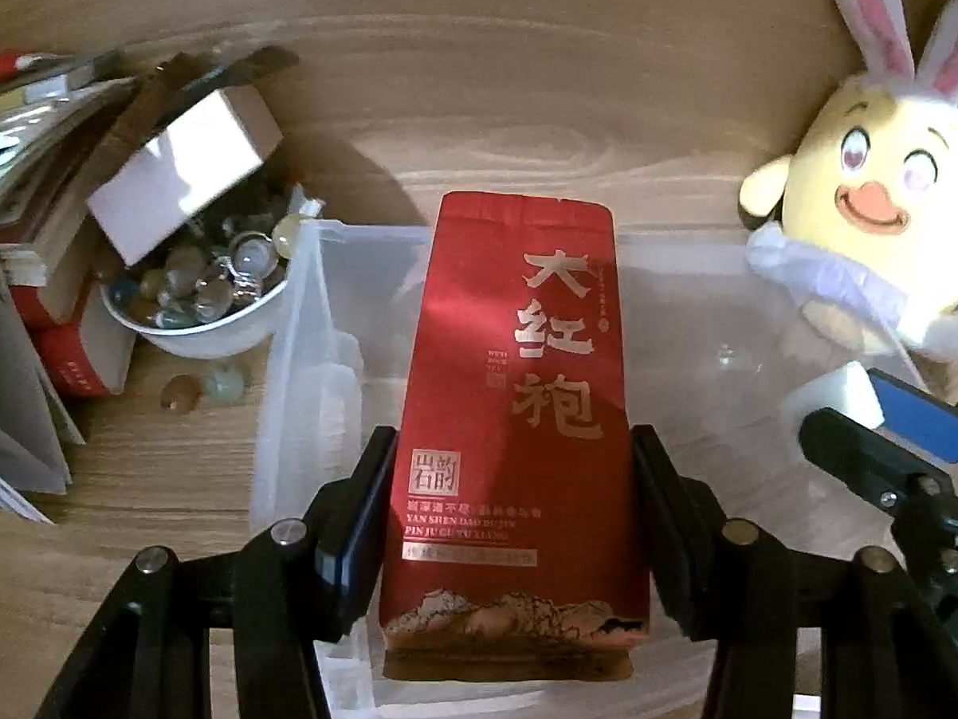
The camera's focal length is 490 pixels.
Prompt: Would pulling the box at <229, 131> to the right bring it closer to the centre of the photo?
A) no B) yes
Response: B

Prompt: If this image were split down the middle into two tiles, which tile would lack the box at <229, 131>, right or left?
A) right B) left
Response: A

